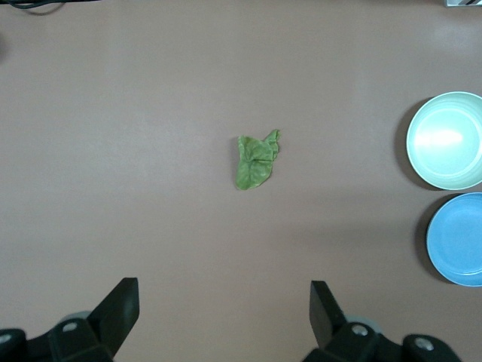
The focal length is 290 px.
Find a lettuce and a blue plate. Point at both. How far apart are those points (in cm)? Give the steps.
Lettuce: at (256, 160), depth: about 60.4 cm
Blue plate: at (459, 237), depth: about 60.7 cm
Difference across the image: about 45.7 cm
Depth difference = 60.7 - 60.4 = 0.3 cm
Distance = sqrt(difference across the image^2 + depth difference^2) = sqrt(45.7^2 + 0.3^2) = 45.7 cm
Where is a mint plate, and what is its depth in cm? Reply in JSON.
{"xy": [449, 139], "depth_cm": 60.4}
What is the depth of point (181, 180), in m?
0.622
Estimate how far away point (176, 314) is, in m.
0.635
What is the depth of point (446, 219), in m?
0.605
